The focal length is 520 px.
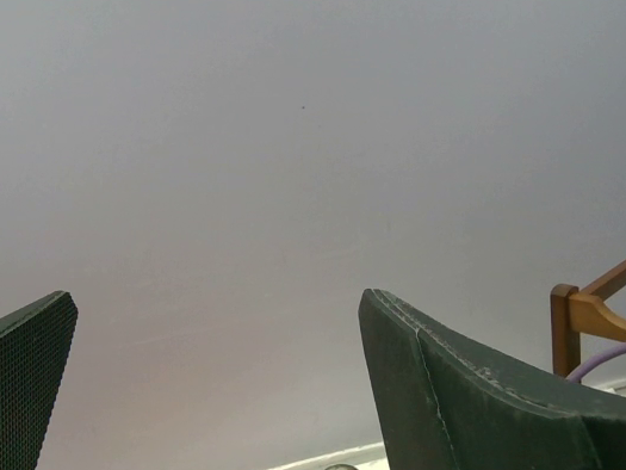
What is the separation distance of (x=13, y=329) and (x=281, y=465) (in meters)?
0.715

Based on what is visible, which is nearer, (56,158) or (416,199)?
(56,158)

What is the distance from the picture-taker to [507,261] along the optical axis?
0.760m

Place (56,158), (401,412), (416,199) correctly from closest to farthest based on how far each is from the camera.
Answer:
(401,412)
(56,158)
(416,199)

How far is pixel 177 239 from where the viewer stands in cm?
62.6

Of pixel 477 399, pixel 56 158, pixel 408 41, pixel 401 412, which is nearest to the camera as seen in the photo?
pixel 477 399

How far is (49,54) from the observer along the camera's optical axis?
21.32 inches

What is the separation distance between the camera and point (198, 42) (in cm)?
58.0

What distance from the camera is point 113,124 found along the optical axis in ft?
1.889

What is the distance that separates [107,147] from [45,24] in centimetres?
14.8

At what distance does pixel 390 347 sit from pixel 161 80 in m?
0.534

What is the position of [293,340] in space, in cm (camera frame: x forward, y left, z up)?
(70.1, 2.8, -14.2)

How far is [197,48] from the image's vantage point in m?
0.582

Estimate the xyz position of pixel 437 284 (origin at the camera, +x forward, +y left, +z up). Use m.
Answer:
(0.738, -0.167, -0.068)

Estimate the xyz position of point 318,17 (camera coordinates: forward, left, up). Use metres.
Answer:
(0.610, -0.005, 0.255)

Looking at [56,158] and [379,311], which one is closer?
[379,311]

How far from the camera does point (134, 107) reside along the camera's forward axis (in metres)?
0.578

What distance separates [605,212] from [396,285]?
317mm

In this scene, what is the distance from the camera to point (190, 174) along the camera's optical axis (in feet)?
2.008

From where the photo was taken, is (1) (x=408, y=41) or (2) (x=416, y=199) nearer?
(1) (x=408, y=41)

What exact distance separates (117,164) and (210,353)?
0.274m

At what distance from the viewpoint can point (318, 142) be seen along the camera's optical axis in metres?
0.645

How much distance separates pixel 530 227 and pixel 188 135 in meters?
0.482
